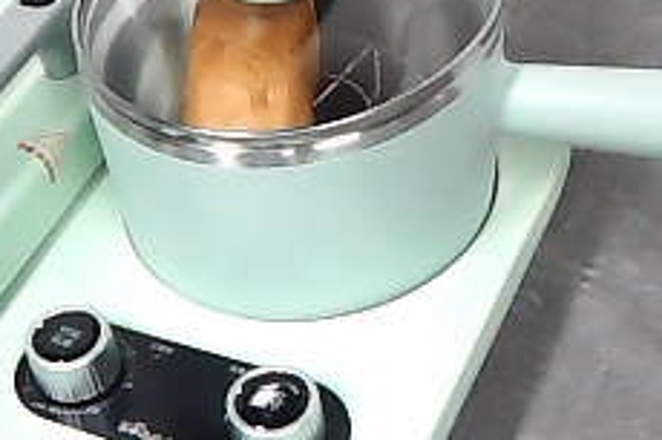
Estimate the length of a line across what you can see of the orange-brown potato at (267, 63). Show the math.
Real size: about 4.6 cm
Endpoints: (191, 57), (317, 68)
Size in pixels = sqrt((317 - 191)^2 + (68 - 57)^2) = 126 px
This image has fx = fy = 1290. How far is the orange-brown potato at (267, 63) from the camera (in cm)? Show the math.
Distance = focal length * real size / size in pixels = 1290 * 4.6 / 126 = 47.1 cm
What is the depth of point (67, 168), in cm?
54.4
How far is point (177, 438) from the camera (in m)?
0.467
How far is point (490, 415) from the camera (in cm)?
51.8
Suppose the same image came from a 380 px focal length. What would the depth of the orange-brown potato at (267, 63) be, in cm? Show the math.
Distance = focal length * real size / size in pixels = 380 * 4.6 / 126 = 13.9 cm
